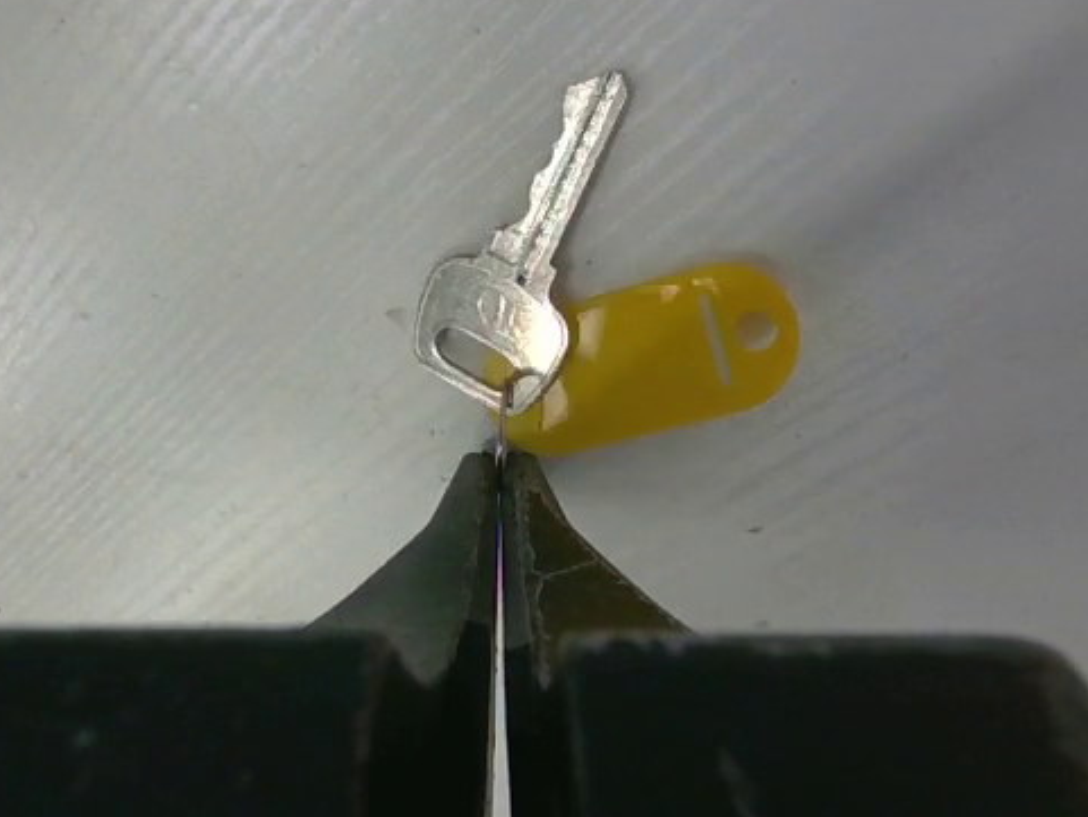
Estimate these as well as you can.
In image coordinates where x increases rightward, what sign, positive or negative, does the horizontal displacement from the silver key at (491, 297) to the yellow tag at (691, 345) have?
Positive

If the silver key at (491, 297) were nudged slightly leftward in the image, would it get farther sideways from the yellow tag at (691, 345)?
Yes

